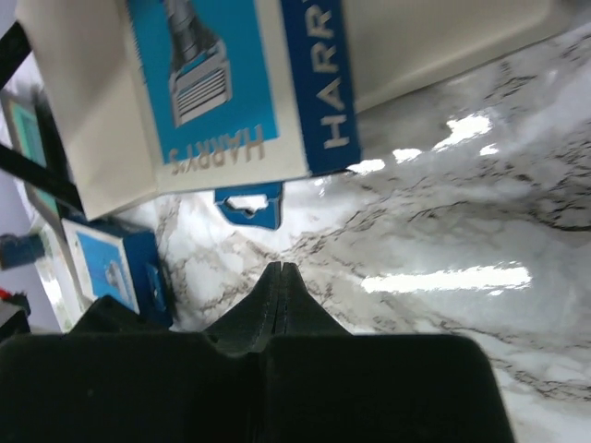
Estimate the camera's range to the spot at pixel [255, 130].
The depth is 136 mm.
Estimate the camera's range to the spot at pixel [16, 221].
The depth is 844 mm.
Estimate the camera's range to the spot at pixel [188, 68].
The depth is 157 mm.
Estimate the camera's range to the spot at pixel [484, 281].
The depth is 158 mm.
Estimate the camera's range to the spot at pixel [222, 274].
The depth is 308 mm.
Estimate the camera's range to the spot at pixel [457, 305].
The depth is 170 mm.
